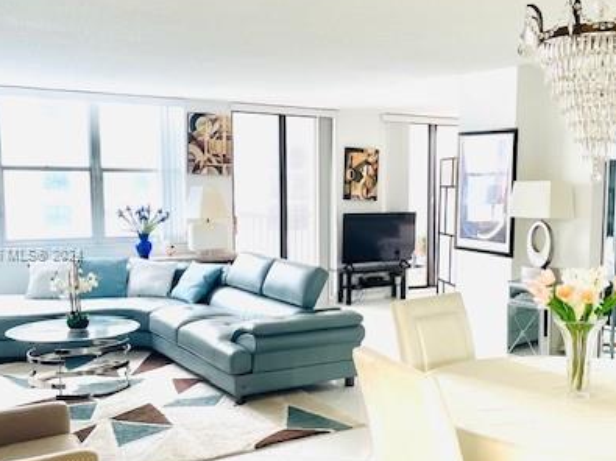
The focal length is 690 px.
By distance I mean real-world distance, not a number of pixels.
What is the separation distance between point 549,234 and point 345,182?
378 centimetres

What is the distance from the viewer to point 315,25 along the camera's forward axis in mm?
4123

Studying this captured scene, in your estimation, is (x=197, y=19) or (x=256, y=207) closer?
(x=197, y=19)

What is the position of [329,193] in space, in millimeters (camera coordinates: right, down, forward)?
(282, -456, 8670)

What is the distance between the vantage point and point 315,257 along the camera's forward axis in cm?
872

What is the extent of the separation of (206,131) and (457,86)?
2.99 m

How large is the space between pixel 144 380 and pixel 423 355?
2864mm

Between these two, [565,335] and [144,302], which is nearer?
[565,335]

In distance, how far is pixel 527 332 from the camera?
5.43 meters

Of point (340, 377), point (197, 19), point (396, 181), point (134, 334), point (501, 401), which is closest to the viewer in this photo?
point (501, 401)

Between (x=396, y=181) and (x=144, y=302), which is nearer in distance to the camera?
(x=144, y=302)

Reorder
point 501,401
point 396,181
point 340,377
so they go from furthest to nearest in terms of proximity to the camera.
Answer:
point 396,181
point 340,377
point 501,401

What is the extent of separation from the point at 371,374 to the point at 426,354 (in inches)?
43.4

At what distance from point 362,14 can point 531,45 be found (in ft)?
4.67

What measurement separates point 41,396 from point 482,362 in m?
3.42

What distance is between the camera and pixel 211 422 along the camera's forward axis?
4285 mm

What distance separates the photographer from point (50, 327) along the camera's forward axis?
17.0 ft

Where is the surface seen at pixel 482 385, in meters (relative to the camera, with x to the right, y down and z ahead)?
(0.64, 0.57, 2.46)

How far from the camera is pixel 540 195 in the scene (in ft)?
16.0

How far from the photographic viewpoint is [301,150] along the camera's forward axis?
864cm

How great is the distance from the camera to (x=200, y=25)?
419 centimetres

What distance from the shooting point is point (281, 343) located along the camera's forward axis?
4647 millimetres

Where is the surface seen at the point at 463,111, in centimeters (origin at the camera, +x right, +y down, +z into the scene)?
(135, -103, 592)
